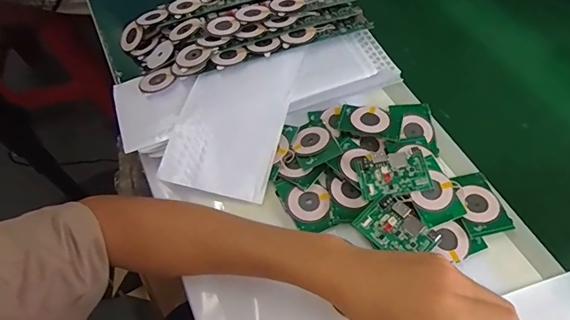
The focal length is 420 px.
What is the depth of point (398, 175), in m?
0.374
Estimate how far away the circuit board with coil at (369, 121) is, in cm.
41.9
